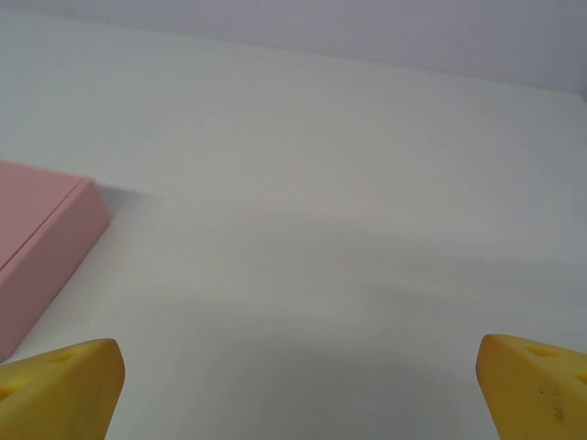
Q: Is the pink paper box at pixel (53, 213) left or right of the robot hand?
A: left
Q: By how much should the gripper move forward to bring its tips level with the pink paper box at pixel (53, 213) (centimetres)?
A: 10.5
